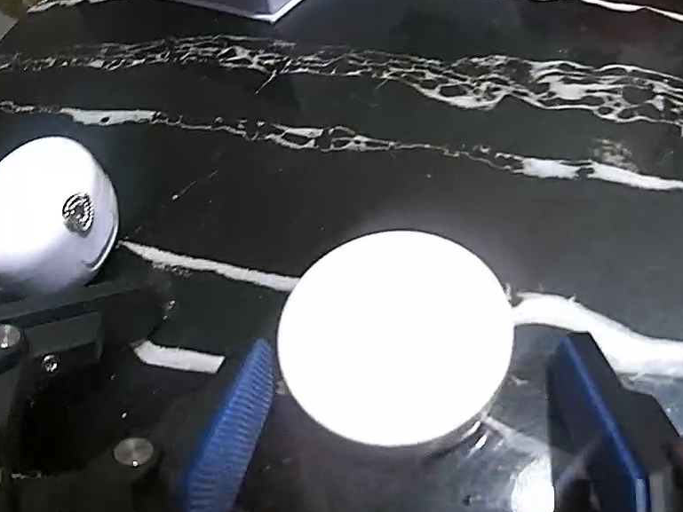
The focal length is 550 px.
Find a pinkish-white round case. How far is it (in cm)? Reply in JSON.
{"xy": [396, 340], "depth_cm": 10.9}
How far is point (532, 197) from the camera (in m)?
0.158
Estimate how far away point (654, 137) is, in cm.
16.9
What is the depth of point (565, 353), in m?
0.110
